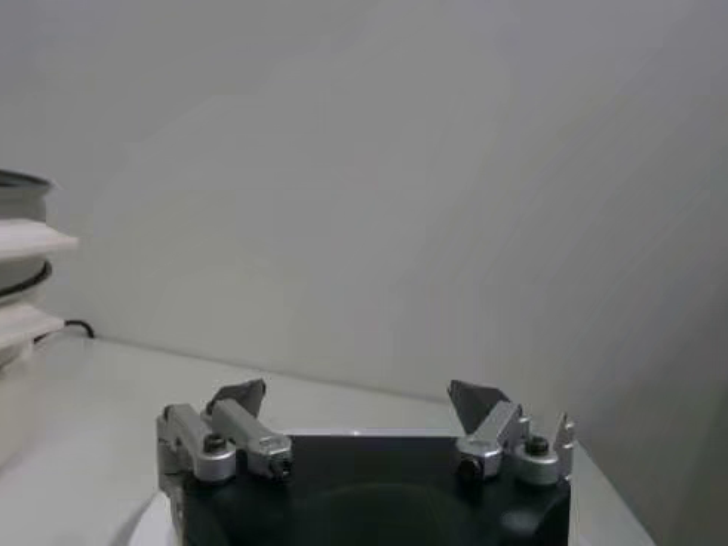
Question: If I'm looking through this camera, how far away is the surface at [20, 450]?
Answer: about 38.7 cm

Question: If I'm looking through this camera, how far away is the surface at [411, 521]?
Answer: about 12.7 cm

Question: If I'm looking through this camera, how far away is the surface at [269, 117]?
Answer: about 57.3 cm

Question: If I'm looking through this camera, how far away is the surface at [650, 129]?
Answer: about 53.0 cm

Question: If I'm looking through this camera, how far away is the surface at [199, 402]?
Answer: about 51.7 cm

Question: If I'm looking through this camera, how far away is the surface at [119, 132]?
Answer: about 59.5 cm

